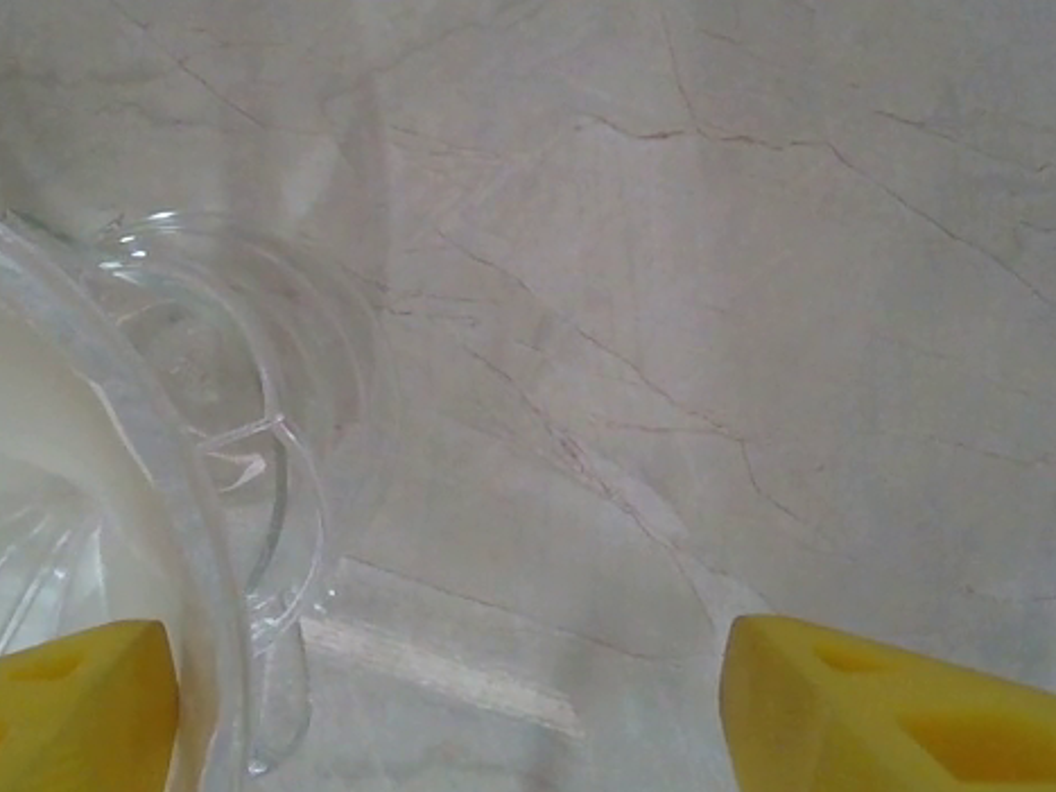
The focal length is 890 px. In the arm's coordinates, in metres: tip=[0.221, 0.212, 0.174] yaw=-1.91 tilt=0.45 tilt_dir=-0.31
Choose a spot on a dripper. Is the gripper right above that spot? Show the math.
Dripper: at (227, 351)
Where the gripper would land: (450, 446)
Gap right in the image ≈ -0.064 m
Gap up in the image ≈ 0.028 m
Image right, in the arm's axes = (cos(yaw), sin(yaw)) = (cos(-1.91), sin(-1.91)) = (-0.333, -0.943)
Image up, in the arm's axes = (-sin(yaw), cos(yaw)) = (0.943, -0.333)
Move = gap right × image right + gap up × image up = -0.064 × (-0.333, -0.943) + 0.028 × (0.943, -0.333) = (0.048, 0.051) m
Target = tip + move = (0.221, 0.212) + (0.048, 0.051) = (0.269, 0.263) m
Distance to move = √(0.048² + 0.051²) = 0.070 m
Lined up (within 0.02 m)? 0.070 ≥ 0.02, so no
